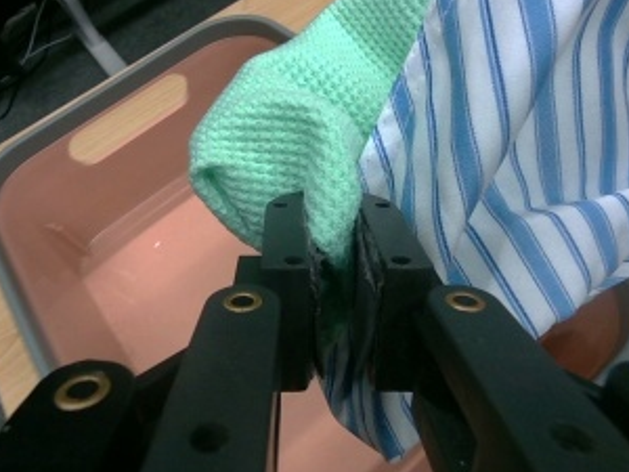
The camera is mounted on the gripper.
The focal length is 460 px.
Input: Can you tell how far the green waffle-weave cloth at (302, 124) is from the camera?
Output: 9.4cm
Input: Depth-wise, which is further back, the blue-and-white striped cloth at (546, 145) or the spot at (59, 307)?
Output: the spot at (59, 307)
Input: farther from camera: the spot at (219, 87) or the spot at (349, 89)?
Output: the spot at (219, 87)
Input: What margin of depth does the spot at (204, 294) have over the spot at (246, 311)?
Output: 20.6cm
